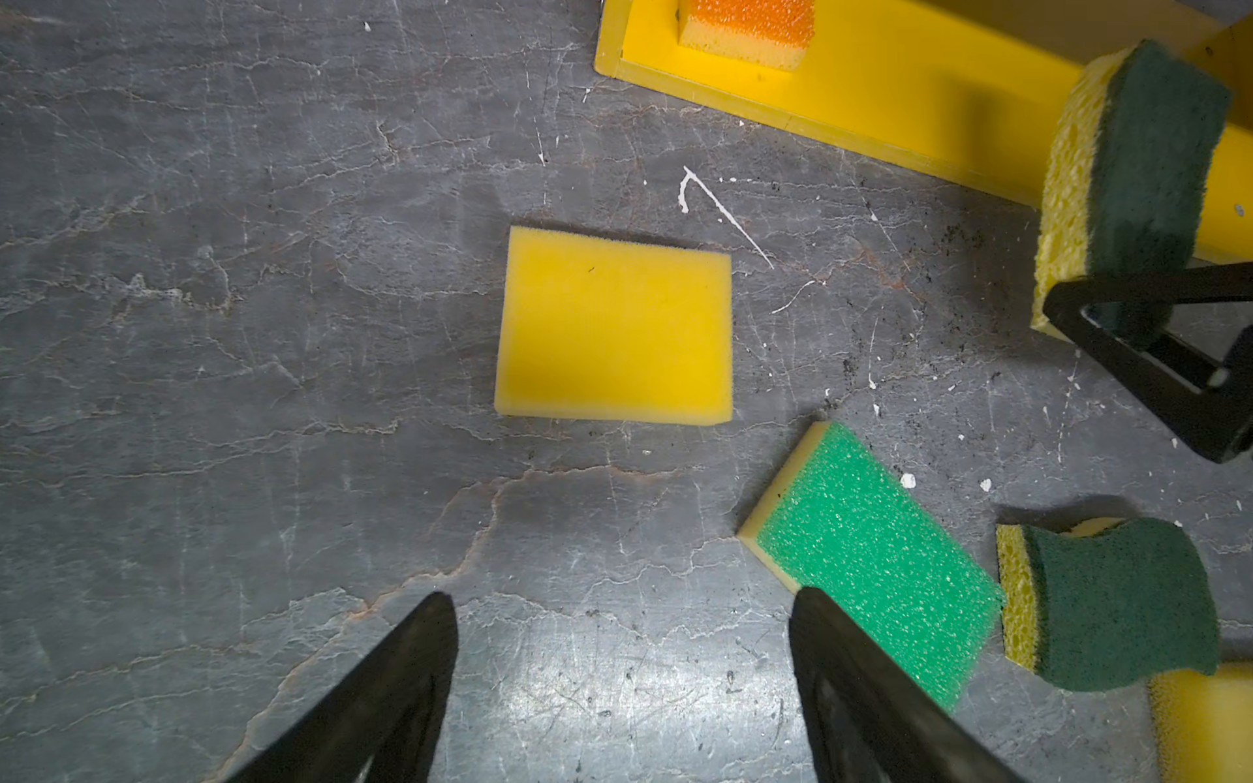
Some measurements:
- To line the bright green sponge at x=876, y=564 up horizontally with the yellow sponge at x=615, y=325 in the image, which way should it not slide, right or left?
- Right
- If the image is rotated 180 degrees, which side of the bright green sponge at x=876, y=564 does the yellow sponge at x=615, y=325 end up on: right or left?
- Right
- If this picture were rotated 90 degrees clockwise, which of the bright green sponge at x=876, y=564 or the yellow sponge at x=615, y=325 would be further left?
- The bright green sponge
